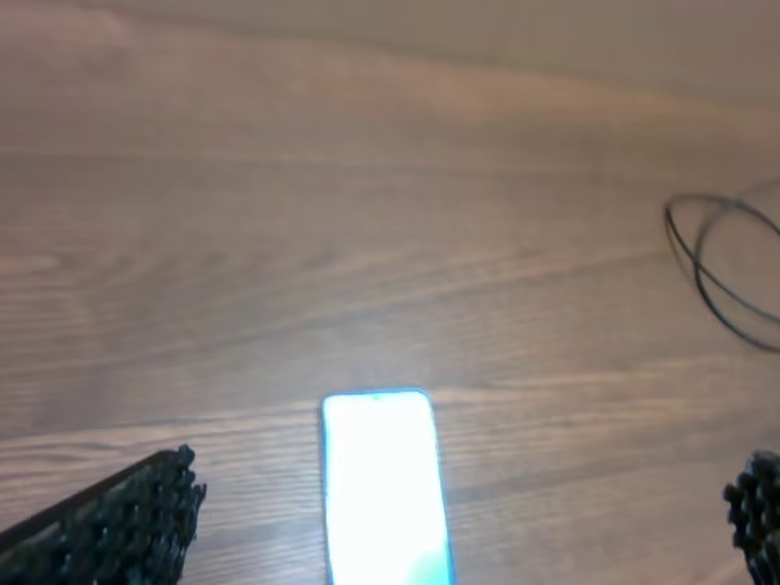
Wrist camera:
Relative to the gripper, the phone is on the left.
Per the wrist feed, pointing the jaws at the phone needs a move down.
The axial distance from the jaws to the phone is 0.18 meters.
